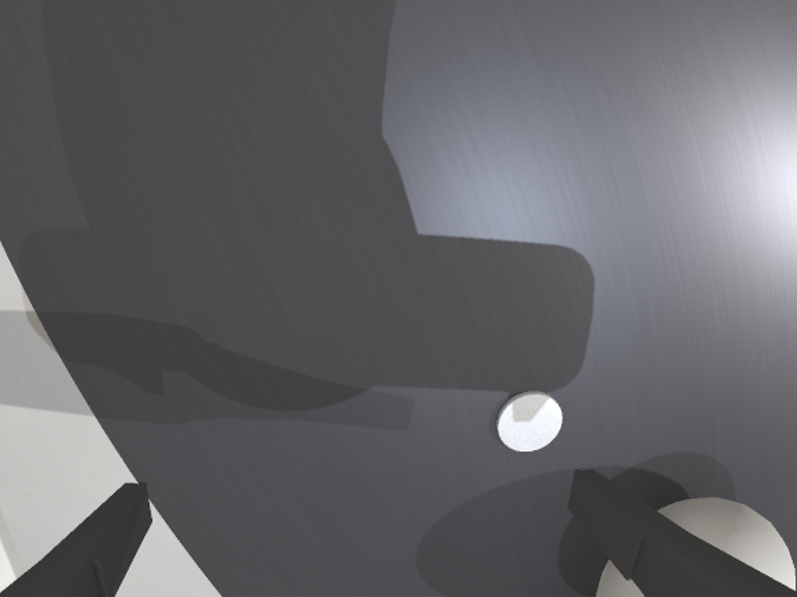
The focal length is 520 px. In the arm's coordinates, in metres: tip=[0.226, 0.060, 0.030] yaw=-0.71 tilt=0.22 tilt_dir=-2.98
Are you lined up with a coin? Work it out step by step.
Coin: at (530, 421)
Spot straight below the gripper: (376, 405)
Gap right in the picture: about 0.043 m
Gap up in the picture: about -0.003 m
Picture right, in the arm's axes = (cos(yaw), sin(yaw)) = (cos(-0.71), sin(-0.71)) = (0.758, -0.652)
Picture up, in the arm's axes = (-sin(yaw), cos(yaw)) = (0.652, 0.758)
Move = gap right * picture right + gap up * picture up = 0.043 * (0.758, -0.652) + (-0.003) * (0.652, 0.758) = (0.031, -0.030) m
Goal = tip + move = (0.226, 0.060) + (0.031, -0.030) = (0.257, 0.030) m
Distance to move = sqrt(0.031^2 + (-0.030)^2) = 0.043 m
Lined up (within 0.02 m)? 0.043 >= 0.02, so no
